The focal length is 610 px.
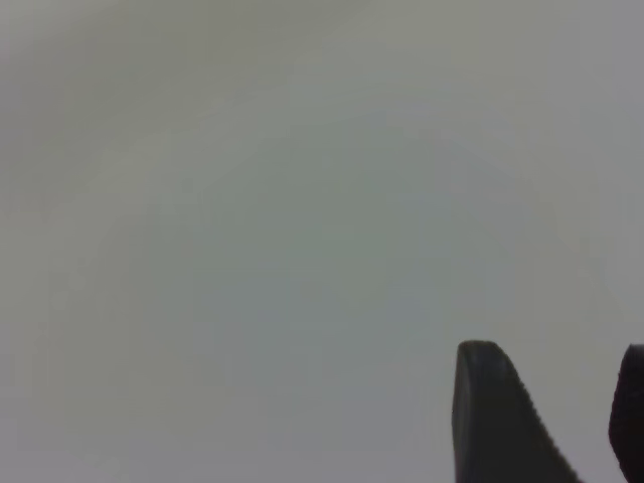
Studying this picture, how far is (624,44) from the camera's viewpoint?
1.297 ft

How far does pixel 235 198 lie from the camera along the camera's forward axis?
38.6 centimetres

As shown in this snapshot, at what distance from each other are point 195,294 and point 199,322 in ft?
0.058

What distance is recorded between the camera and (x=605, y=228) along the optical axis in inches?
14.44

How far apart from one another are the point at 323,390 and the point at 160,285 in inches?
4.60

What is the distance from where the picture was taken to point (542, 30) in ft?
1.318

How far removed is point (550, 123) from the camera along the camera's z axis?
0.387m

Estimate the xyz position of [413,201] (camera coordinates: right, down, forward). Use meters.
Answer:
(0.052, -0.029, 0.379)

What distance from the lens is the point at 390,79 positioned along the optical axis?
0.399m

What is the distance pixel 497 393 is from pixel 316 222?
0.282 meters

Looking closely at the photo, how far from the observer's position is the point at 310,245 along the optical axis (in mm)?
376

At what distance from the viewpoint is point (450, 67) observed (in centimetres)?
39.9

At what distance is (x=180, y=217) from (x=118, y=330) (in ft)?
0.252

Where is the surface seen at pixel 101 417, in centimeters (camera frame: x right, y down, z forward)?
(-12.8, 9.5, 35.1)

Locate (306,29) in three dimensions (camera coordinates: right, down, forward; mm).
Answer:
(-15, -147, 416)

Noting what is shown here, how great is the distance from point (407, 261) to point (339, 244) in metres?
0.042

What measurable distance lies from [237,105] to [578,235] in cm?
22.6

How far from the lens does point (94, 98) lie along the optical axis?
409 mm
